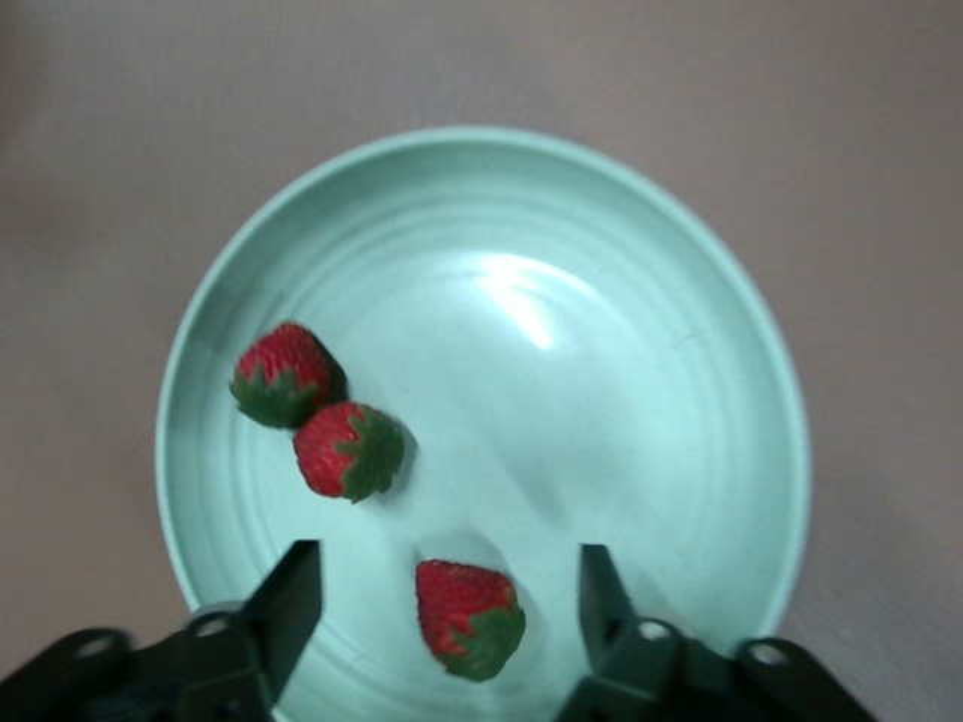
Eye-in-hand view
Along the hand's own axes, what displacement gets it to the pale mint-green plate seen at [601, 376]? 0.047 m to the right; 0.057 m up; 0.026 m forward.
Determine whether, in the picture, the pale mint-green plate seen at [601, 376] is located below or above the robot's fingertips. Above.
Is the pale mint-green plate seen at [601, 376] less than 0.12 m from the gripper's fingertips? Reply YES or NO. YES.
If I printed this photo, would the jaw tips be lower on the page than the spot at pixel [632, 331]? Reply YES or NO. YES.
